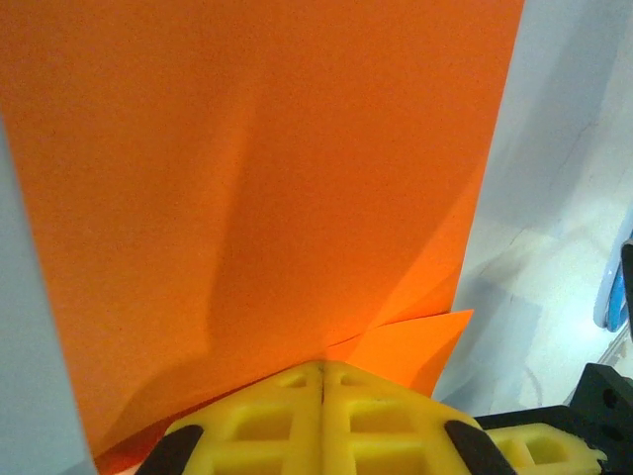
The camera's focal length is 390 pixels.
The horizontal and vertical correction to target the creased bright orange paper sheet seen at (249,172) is 1.3 cm to the left and 5.4 cm up.
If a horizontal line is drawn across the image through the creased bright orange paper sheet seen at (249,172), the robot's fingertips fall below it.
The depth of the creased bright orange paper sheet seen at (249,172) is 6.5 cm.
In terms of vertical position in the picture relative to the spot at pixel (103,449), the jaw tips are further up.
